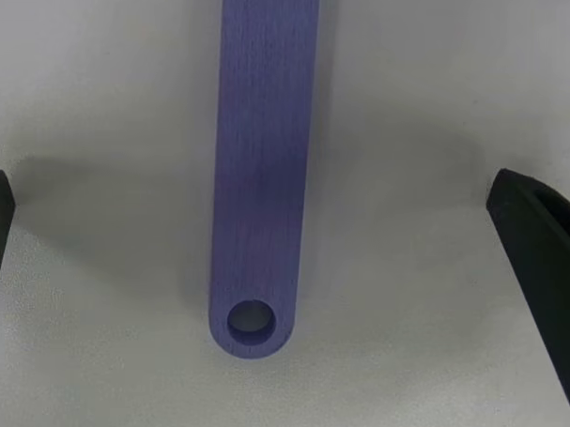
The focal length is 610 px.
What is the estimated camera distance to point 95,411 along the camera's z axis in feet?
0.443

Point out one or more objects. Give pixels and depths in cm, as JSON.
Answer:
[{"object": "purple bar", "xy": [266, 128], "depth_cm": 11.7}]

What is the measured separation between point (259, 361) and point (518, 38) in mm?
87

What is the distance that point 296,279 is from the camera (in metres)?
0.125

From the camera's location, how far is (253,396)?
13.8cm

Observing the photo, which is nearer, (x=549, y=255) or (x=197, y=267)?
(x=549, y=255)

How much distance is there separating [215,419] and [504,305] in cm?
7.0

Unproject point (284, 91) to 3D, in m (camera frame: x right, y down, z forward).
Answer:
(-0.001, -0.023, 0.116)

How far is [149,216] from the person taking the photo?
0.127 m

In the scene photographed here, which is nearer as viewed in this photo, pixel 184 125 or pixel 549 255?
pixel 549 255

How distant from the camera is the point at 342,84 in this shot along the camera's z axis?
0.415 feet

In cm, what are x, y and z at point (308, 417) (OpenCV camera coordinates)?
(0.5, 4.7, 14.1)

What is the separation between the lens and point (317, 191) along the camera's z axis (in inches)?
5.13

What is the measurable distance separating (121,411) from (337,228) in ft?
0.212

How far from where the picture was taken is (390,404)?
143 millimetres

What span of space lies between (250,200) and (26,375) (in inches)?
2.61

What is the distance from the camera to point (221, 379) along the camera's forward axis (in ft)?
0.449
